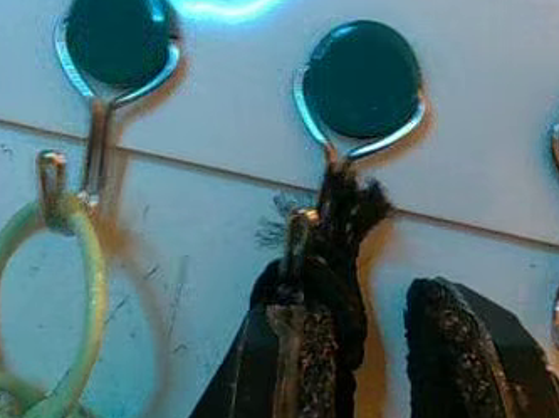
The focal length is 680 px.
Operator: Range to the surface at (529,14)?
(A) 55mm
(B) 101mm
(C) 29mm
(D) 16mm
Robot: B
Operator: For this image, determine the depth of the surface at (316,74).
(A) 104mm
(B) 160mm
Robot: A
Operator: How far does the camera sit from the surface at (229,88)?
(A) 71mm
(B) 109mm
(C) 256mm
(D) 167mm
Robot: B
